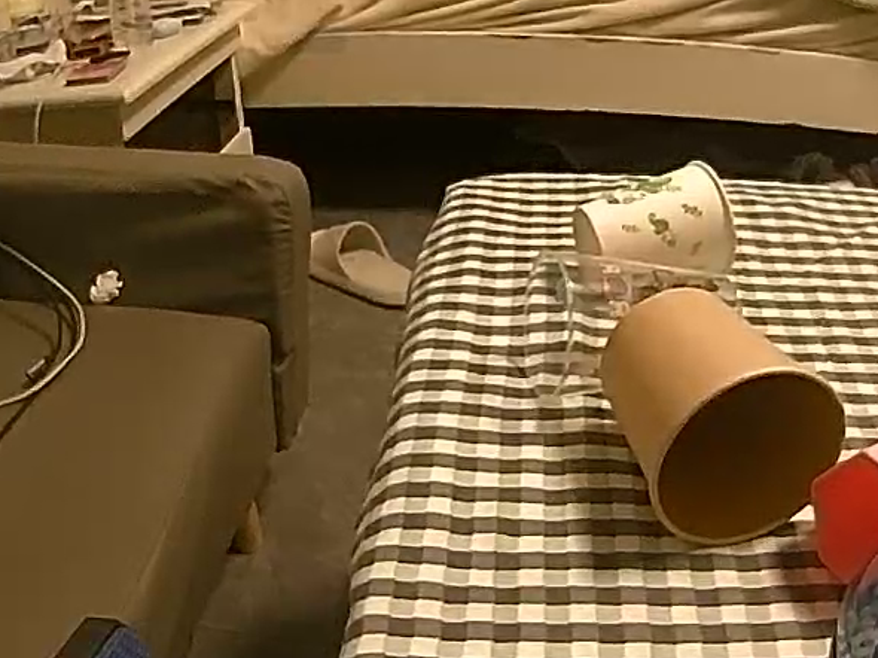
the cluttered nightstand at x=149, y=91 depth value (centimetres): 113.9
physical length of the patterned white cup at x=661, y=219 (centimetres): 8.4
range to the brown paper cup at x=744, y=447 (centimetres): 40.4
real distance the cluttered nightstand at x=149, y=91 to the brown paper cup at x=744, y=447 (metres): 1.034
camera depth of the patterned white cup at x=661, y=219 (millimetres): 517
